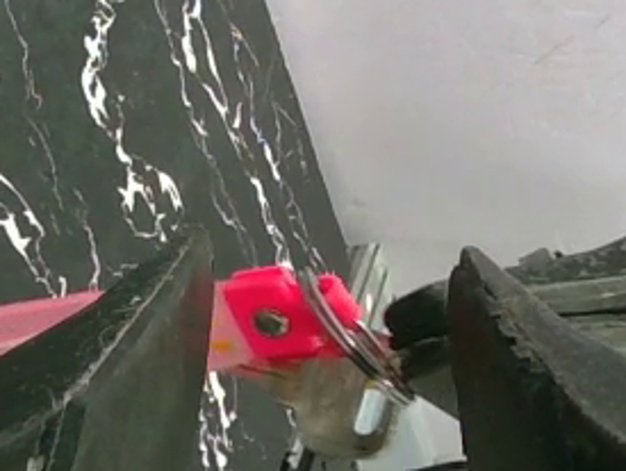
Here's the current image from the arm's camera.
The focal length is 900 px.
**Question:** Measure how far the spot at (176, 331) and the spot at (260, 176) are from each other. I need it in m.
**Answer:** about 0.468 metres

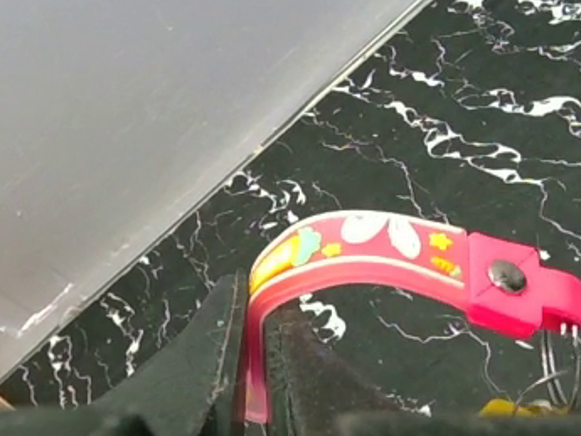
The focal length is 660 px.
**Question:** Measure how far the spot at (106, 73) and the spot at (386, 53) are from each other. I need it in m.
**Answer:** about 0.240 metres

